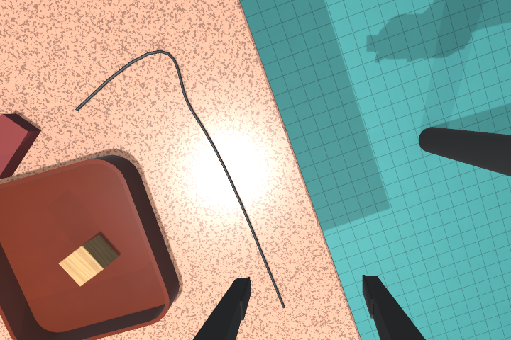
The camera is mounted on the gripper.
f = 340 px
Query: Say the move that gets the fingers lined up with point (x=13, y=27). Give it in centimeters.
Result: Left 30.6 centimetres and up 15.2 centimetres
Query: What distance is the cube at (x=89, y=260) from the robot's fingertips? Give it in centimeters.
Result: 32.8 centimetres
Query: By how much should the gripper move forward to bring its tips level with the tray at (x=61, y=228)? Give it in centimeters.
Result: 24.8 centimetres
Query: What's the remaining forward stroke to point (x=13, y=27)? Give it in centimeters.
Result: 25.3 centimetres
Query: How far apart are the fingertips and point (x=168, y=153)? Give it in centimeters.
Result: 29.9 centimetres
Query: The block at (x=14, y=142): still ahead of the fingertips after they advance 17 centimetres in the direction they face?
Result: Yes
